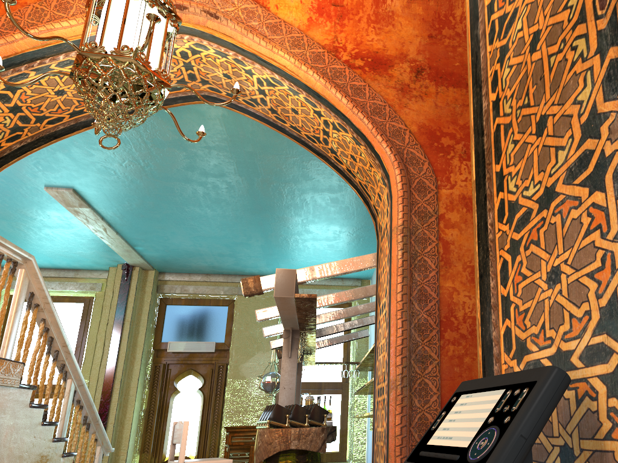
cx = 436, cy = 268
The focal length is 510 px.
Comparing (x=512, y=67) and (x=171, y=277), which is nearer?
(x=512, y=67)

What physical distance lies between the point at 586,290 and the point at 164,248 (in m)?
9.90

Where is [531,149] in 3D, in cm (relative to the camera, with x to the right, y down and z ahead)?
(25, -31, 134)

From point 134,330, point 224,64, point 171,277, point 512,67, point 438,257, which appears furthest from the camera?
point 171,277

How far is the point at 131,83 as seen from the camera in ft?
9.00

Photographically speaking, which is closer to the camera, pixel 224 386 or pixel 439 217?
pixel 439 217

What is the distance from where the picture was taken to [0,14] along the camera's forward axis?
3.79 m

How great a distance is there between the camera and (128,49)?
107 inches

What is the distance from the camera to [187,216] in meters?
8.03

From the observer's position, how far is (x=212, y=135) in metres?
5.83

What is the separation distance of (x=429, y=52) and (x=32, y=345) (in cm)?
1023

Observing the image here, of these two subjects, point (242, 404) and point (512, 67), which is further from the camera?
point (242, 404)

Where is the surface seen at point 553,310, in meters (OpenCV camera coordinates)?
(0.27, 0.10, 1.17)

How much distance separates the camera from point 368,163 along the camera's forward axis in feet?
14.7

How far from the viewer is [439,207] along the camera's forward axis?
4.10 meters

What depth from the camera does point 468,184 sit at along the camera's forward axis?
422 cm

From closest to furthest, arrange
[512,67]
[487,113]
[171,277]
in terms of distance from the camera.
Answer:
[512,67] < [487,113] < [171,277]

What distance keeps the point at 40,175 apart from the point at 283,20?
15.0ft

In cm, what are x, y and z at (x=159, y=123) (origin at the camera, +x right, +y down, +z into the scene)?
(-300, -157, 559)

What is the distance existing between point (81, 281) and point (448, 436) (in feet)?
38.9

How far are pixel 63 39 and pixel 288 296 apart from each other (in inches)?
96.6

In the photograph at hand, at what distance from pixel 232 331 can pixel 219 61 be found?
7560 millimetres

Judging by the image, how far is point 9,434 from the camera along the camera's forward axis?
17.5ft
